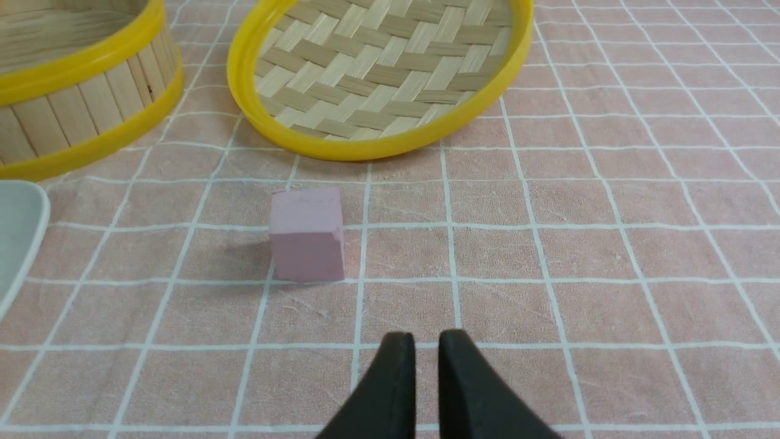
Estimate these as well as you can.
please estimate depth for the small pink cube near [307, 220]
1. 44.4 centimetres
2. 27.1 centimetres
2
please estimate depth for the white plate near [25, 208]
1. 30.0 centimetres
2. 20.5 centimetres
1
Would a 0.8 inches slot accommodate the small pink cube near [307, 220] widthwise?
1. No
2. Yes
1
